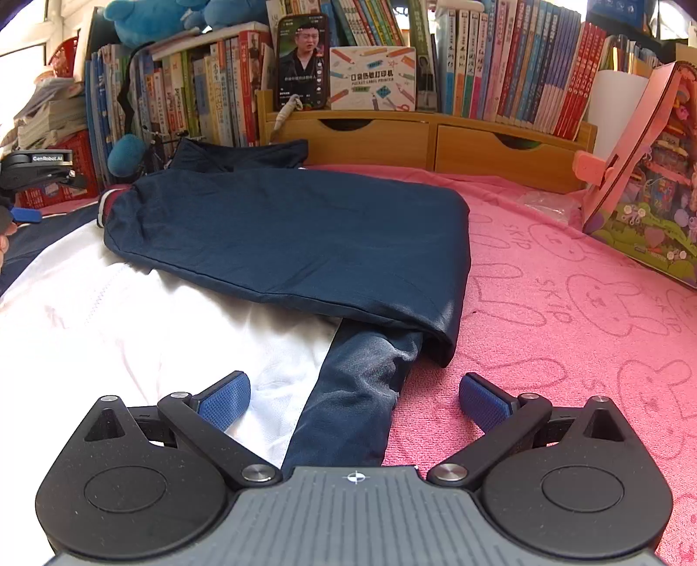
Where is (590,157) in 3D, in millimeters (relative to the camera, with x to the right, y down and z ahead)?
(261, -160, 269)

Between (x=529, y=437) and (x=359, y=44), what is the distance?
51.2cm

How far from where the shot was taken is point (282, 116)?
1.235ft

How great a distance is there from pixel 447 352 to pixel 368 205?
13.5cm

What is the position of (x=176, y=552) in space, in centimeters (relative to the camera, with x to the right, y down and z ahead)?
(-2.7, 3.8, 3.2)

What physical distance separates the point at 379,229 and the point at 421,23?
0.38 meters

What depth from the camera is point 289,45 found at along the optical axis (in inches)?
14.12

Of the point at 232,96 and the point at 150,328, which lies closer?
the point at 150,328

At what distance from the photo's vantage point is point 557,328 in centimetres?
18.4

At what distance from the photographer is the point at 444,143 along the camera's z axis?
1.255 ft

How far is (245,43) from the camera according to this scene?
1.068 ft

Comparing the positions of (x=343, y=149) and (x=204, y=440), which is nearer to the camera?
(x=204, y=440)

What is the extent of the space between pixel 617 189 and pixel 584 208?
0.07 metres

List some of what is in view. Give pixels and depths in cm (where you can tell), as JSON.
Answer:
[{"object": "pink toy house", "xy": [645, 183]}, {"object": "pink mat", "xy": [588, 305], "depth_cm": 20.2}]

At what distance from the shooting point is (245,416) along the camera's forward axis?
124 millimetres

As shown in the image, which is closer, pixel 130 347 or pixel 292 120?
pixel 130 347

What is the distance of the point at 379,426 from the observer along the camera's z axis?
0.369 ft

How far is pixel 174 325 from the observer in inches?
6.64
